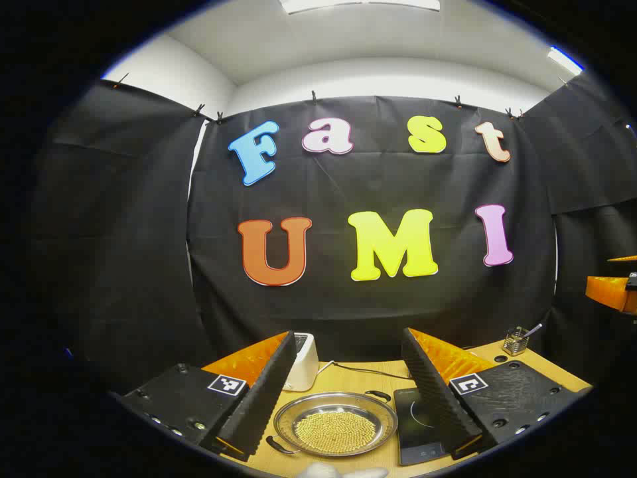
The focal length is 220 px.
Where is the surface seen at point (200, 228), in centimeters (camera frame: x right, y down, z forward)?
(-47.7, -4.8, 75.5)

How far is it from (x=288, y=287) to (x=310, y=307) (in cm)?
10.2

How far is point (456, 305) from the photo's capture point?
584 millimetres

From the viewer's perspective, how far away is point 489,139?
571 millimetres

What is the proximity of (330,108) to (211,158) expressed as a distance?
0.545 meters

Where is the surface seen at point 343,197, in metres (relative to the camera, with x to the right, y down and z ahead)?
(0.077, -0.152, 0.667)

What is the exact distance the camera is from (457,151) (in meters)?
0.603

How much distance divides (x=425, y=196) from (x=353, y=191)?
0.241 metres

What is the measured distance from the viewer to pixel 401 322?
61.4 cm

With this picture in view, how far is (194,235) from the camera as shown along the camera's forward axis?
2.483 ft

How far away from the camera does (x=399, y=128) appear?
0.648 m

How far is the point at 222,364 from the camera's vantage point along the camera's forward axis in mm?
83

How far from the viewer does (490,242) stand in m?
0.564

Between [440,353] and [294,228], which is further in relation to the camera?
[294,228]

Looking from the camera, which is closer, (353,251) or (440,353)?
(440,353)

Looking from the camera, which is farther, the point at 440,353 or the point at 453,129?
the point at 453,129

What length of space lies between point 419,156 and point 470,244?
0.397 meters
